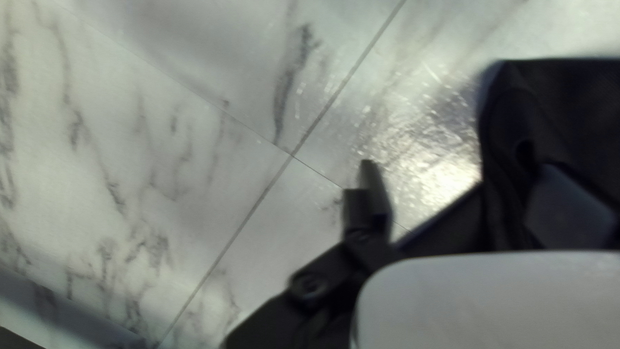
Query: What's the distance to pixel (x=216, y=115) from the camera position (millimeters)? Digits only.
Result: 207
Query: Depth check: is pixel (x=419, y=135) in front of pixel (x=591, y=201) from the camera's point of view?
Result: no
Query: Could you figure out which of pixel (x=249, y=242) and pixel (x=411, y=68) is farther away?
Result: pixel (x=249, y=242)
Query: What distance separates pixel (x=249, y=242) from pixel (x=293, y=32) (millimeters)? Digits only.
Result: 155
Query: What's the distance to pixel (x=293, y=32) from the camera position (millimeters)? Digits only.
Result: 172
